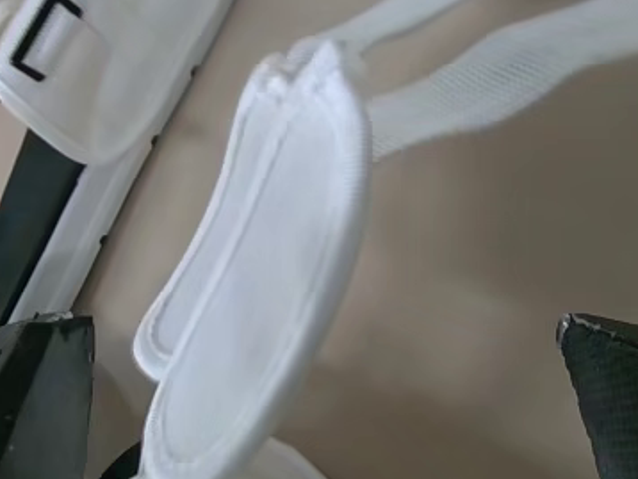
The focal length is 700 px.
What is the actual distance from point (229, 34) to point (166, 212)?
3.06 inches

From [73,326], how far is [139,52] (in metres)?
0.206

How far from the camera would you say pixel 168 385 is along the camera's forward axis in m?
0.139

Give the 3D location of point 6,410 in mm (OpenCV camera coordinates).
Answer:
(-30, 17, 64)

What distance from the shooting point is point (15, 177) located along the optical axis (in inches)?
13.23

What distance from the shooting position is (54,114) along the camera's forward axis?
261 mm

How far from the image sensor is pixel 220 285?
144 millimetres

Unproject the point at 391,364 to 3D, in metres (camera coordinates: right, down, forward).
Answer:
(0.018, 0.033, 0.182)

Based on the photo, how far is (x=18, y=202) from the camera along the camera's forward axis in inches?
12.68

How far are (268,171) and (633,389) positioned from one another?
0.270 ft

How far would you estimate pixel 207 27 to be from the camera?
279mm

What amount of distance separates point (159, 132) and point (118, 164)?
22 mm

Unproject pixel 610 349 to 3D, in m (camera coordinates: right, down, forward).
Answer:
(0.037, 0.014, 0.092)

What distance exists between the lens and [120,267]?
0.975 feet

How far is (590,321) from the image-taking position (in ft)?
0.327

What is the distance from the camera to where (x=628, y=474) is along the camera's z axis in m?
0.088
